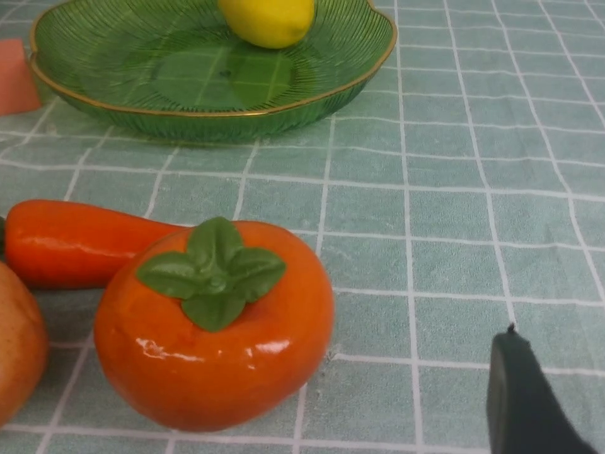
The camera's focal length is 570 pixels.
A caption banner slides in from one edge of the photo. From which edge, bottom or top, must it come to cover the yellow lemon before the persimmon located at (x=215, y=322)?
Options: bottom | top
top
A scan reads the image's pixels row by row starting from the bottom. Which does it reach first, the persimmon or the yellow lemon?
Options: the yellow lemon | the persimmon
the persimmon
Is it correct to say that the yellow lemon sits farther from the camera than the persimmon?
Options: yes | no
yes
